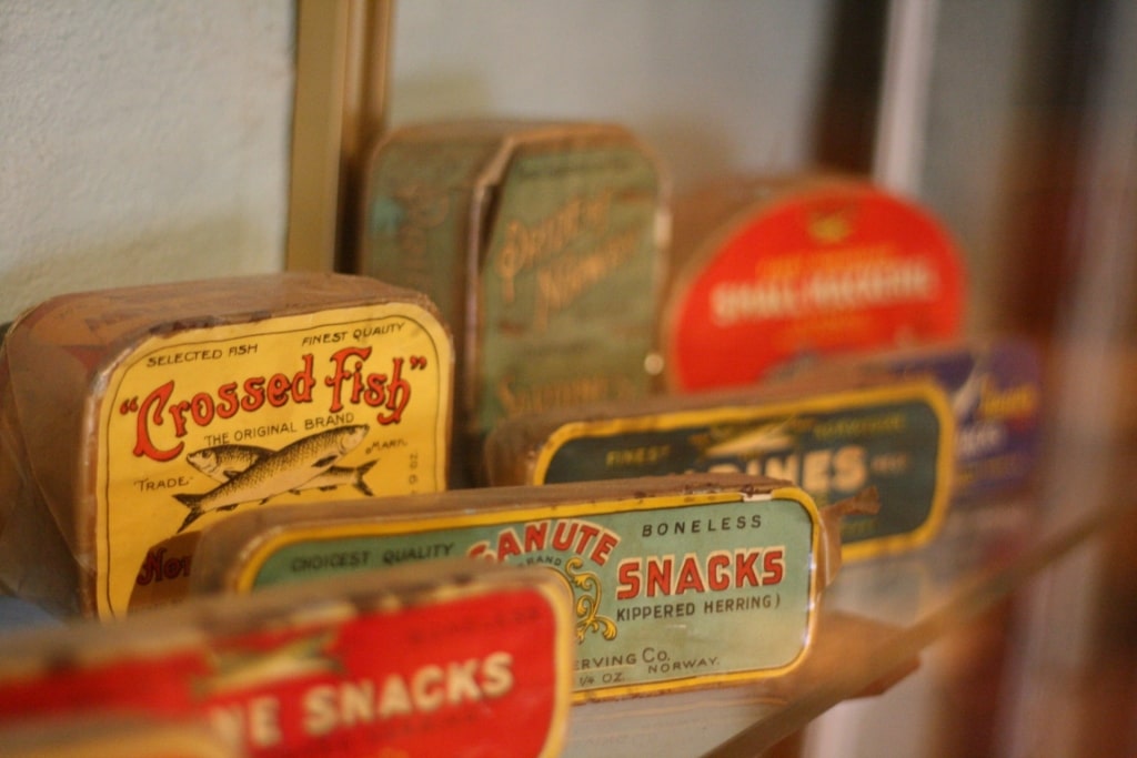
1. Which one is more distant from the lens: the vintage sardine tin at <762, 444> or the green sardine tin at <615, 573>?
The vintage sardine tin lies farther out.
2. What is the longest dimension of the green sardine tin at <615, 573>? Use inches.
4.2 in, roughly.
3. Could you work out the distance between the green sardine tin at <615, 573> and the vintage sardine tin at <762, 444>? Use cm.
roughly 6.5 cm
